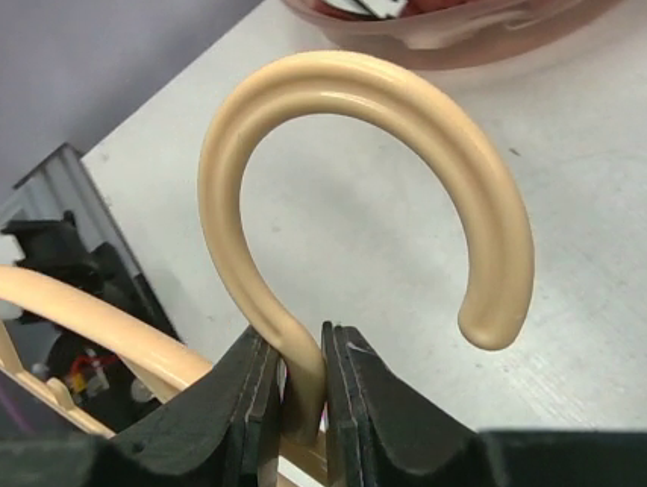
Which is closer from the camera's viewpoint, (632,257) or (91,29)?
(632,257)

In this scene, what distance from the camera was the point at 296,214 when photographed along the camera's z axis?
23.12 inches

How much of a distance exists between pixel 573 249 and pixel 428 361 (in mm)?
145

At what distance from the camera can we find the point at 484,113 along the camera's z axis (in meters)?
0.561

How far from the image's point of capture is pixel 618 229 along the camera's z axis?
47.0cm

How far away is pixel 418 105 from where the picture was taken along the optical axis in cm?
9.2

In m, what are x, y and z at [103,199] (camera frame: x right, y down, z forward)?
(-0.260, -0.052, 0.697)

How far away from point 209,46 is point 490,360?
550mm

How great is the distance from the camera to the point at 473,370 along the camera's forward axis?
0.462m

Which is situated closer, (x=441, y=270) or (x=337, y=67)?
(x=337, y=67)

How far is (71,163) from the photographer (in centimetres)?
74.2

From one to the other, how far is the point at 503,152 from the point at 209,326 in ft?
1.033

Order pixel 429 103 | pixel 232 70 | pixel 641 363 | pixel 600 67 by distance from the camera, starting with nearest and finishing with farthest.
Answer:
pixel 429 103
pixel 641 363
pixel 600 67
pixel 232 70

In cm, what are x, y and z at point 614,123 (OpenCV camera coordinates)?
(24.6, -10.1, 51.0)

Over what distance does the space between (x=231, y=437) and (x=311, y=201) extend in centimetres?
51.5

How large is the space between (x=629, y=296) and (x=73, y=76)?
25.05 inches

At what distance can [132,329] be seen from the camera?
16.5 cm

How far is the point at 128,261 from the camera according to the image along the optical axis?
2.095 ft

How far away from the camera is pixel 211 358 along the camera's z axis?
21.67 inches

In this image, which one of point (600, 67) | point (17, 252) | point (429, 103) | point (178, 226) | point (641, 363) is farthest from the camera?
point (178, 226)

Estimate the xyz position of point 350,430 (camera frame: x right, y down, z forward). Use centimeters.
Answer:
(0.4, 2.6, 8.4)

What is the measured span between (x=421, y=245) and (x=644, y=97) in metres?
0.224
